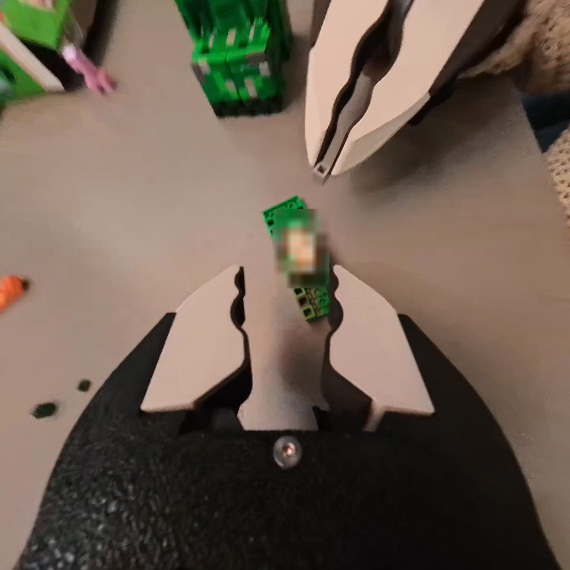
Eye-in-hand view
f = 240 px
Depth to the spot at pixel (x=361, y=277), please. I need it in millimeters.
=> 172
Depth to the spot at pixel (x=93, y=28), please. I need it in millimeters.
=> 333
Depth to the spot at pixel (x=264, y=479), please. I need it in millimeters.
=> 45
Depth to the spot at pixel (x=487, y=154), please. I need it in millimeters.
=> 175
Depth to the spot at pixel (x=557, y=156), please. I need it in millimeters.
=> 225
